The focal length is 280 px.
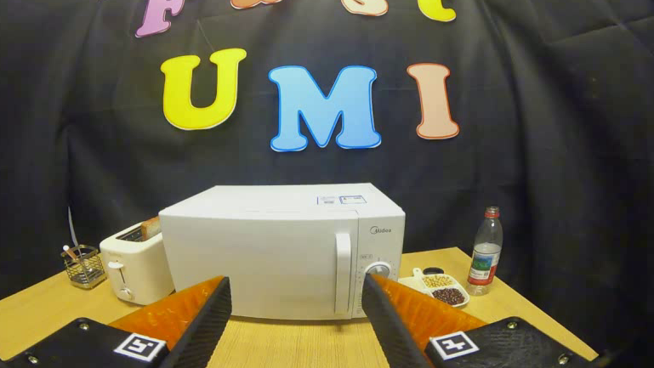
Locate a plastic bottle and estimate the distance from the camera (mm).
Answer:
[486, 251], 439 mm

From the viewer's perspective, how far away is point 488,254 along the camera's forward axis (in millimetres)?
434

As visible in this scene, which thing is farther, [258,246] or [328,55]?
[328,55]

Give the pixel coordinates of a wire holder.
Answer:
[84,266]

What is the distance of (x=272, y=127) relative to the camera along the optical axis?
0.83 metres

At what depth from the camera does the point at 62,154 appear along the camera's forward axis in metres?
0.70

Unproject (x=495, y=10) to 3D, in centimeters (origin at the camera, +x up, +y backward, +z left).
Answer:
(72.5, -69.9, -66.4)

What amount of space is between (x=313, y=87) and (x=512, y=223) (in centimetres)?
83.1

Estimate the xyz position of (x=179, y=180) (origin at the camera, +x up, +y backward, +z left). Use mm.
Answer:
(8, -829, 483)

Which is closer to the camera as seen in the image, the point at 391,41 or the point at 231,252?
the point at 231,252

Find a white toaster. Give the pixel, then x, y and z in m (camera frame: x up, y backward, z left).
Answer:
(136,265), at (-0.185, -0.416, 0.353)

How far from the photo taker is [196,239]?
390mm

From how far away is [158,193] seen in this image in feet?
2.70

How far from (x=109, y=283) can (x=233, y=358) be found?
0.42m

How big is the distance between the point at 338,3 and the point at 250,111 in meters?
0.56

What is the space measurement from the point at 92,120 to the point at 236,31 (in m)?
0.67

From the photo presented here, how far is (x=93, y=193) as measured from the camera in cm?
77.2

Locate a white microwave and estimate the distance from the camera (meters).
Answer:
(283,252), 0.394 meters

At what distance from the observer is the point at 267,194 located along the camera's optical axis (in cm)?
55.3

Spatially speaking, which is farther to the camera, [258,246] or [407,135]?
[407,135]

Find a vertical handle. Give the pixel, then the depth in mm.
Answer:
(343,273), 395 mm

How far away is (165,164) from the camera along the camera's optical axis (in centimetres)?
81.8
